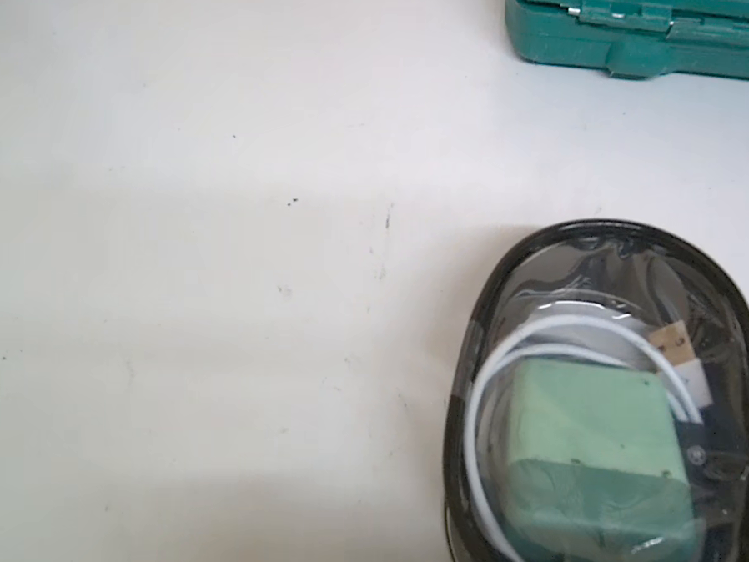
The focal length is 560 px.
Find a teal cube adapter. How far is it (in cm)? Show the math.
Location: (598, 485)
Edge pixels: (505, 486), (690, 500)
Size in pixels = sqrt((690 - 505)^2 + (500 - 486)^2) = 186 px
True size: about 4.0 cm
Depth = focal length * true size / size in pixels = 560 * 4.0 / 186 = 12.0 cm
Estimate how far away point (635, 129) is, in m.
0.23
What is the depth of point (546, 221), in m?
0.21
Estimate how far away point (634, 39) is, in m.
0.23
